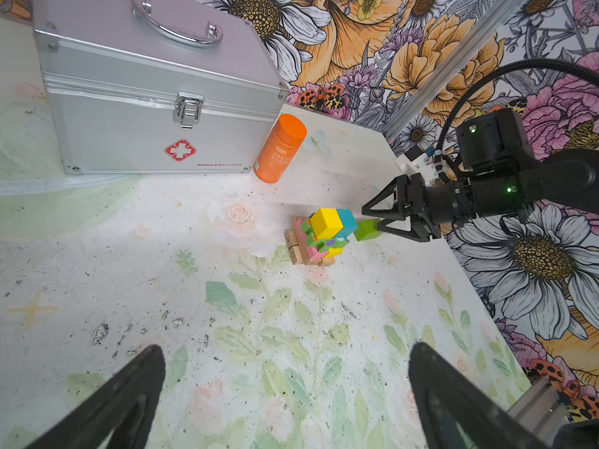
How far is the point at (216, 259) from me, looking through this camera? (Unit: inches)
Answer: Approximately 13.3 in.
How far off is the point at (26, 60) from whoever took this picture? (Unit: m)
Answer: The camera is 0.340 m from the point at (26, 60).
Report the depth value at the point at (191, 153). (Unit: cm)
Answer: Its depth is about 35.2 cm.
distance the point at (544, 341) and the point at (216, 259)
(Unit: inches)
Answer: About 29.1 in, straight-line.
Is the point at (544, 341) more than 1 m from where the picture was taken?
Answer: Nope
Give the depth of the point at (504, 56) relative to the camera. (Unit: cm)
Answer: Maybe 64.7 cm.
